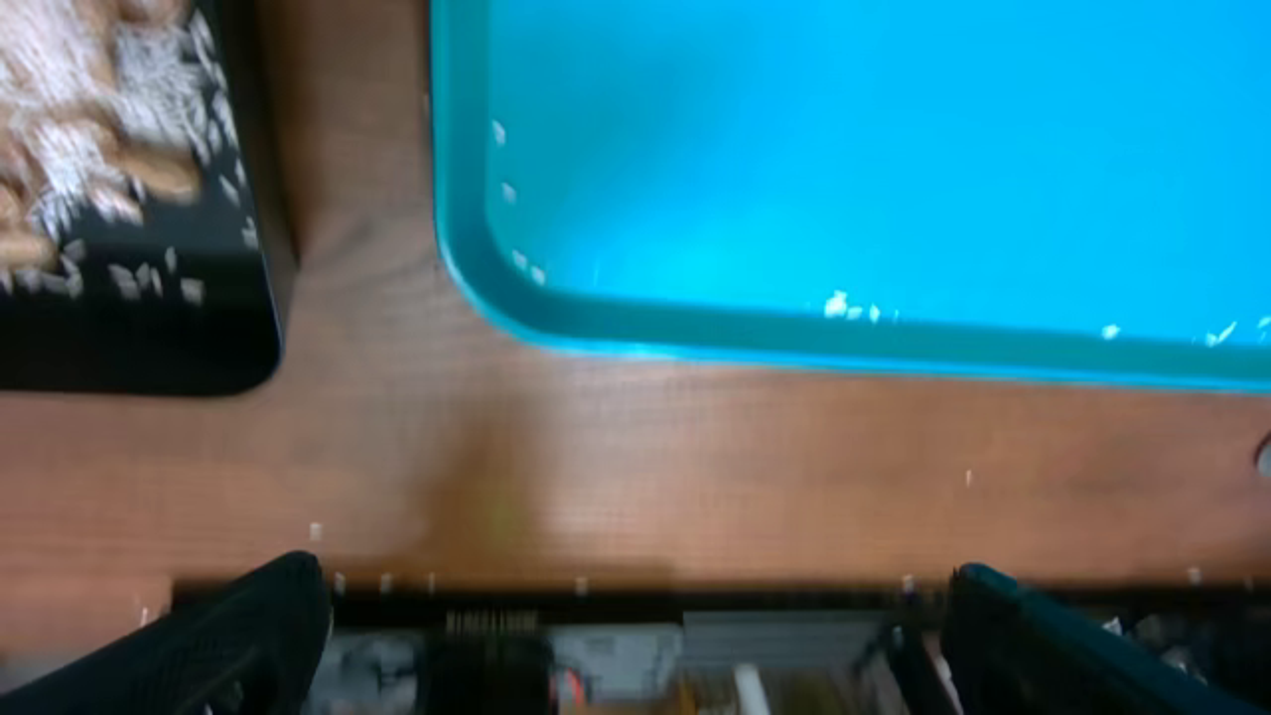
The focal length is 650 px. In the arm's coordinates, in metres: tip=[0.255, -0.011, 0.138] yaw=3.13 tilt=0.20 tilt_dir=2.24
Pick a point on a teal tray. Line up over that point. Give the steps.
Teal tray: at (928, 187)
Where the gripper would land: (579, 209)
Error right in the image: about 0.121 m
Error up in the image: about 0.003 m
Image right, in the arm's axes = (cos(yaw), sin(yaw)) = (cos(3.13), sin(3.13)) = (-1.000, 0.012)
Image up, in the arm's axes = (-sin(yaw), cos(yaw)) = (-0.012, -1.000)
Move = error right * image right + error up * image up = 0.121 * (-1.000, 0.012) + 0.003 * (-0.012, -1.000) = (-0.121, -0.002) m
New position = tip + move = (0.255, -0.011) + (-0.121, -0.002) = (0.134, -0.013) m
Distance to move = sqrt((-0.121)^2 + (-0.002)^2) = 0.121 m
Lined up to begin with (within 0.02 m)? 0.121 >= 0.02, so no
